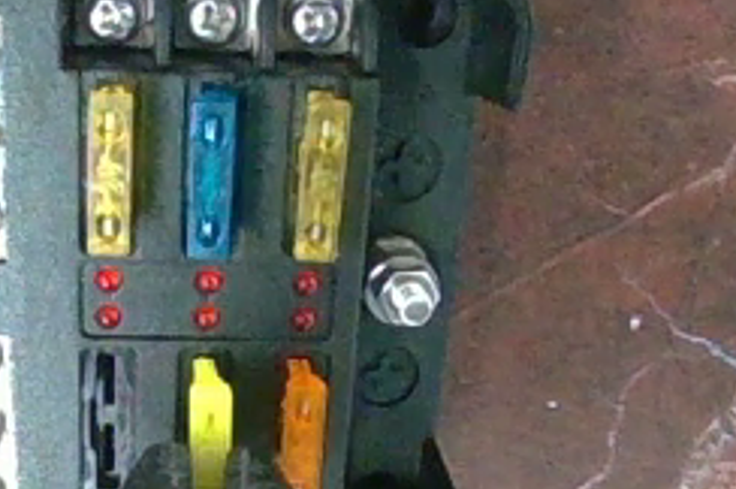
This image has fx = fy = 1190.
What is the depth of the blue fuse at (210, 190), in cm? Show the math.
Actual size ~ 2.1 cm
Edge pixels: (208, 258), (215, 86)
Apparent size = sqrt((215 - 208)**2 + (258 - 86)**2) = 172 px
Depth = focal length * actual size / apparent size = 1190 * 2.1 / 172 = 14.5 cm
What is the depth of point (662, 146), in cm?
17.1
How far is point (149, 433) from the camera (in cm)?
15.6
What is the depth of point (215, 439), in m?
0.148
